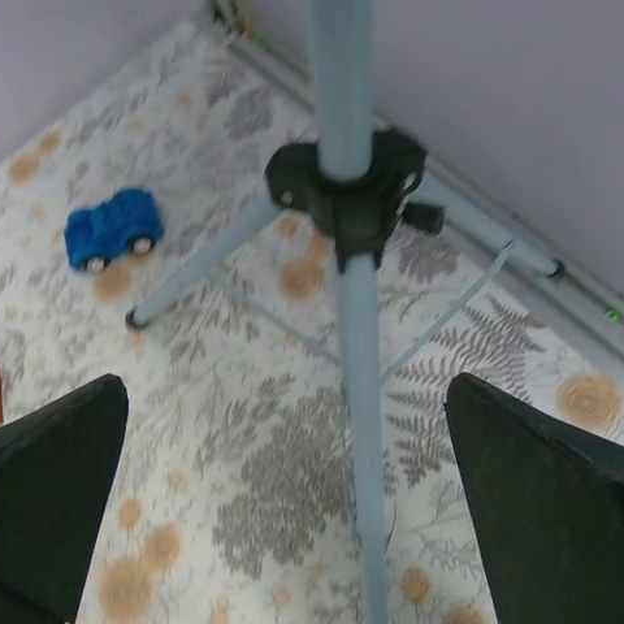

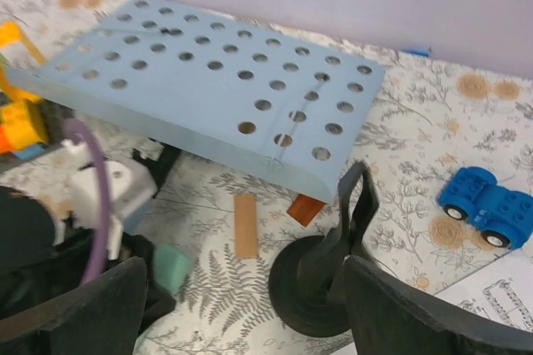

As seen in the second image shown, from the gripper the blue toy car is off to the right.
